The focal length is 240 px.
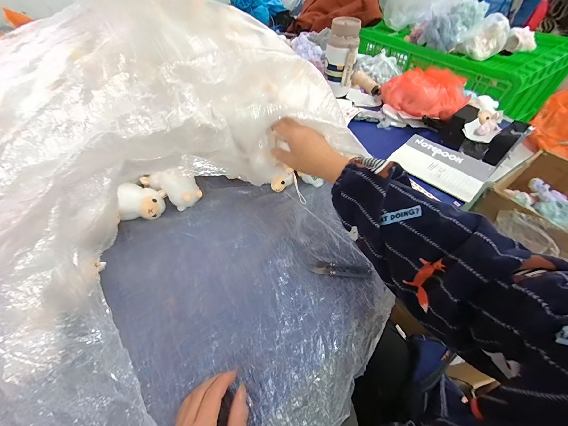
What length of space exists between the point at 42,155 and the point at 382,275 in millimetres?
473

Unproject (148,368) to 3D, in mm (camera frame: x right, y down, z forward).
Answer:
(-178, 204, 320)

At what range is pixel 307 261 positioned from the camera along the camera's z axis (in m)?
0.427

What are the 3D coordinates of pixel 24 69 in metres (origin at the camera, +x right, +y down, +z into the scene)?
(-0.455, -0.251, 0.427)

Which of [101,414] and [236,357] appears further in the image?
[236,357]

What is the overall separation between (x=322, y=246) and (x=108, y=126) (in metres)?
0.352

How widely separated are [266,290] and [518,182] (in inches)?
56.35

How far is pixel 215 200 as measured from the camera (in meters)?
0.509

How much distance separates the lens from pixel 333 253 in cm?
43.9

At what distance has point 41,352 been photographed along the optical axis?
21.9 cm

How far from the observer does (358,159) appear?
13.29 inches

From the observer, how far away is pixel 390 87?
75.9cm

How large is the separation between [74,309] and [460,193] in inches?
26.71

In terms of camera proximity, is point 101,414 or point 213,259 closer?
point 101,414

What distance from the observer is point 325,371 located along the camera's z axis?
322 mm

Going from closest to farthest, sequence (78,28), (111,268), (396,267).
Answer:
1. (396,267)
2. (111,268)
3. (78,28)

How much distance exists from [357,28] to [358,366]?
82.0 centimetres

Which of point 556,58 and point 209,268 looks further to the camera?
point 556,58

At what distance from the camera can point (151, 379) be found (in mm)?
313

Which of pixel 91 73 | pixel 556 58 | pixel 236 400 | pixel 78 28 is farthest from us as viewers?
pixel 556 58

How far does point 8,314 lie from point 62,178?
128 millimetres

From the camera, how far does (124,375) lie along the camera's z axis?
25.3 cm

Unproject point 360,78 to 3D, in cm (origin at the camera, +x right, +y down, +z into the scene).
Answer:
(26.9, -46.9, 85.4)
